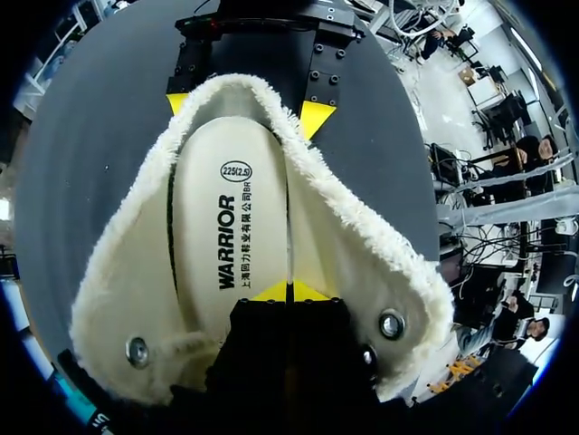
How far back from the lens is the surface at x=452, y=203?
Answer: 86.8 cm
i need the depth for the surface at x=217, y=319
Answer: 8.7 cm
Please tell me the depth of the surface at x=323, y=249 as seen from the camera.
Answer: 8.9 cm
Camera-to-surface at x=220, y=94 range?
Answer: 8.4 cm
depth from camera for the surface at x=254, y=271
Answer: 9.4 cm
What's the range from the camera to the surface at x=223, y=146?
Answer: 8.9 cm
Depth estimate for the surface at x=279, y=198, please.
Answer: 9.7 cm
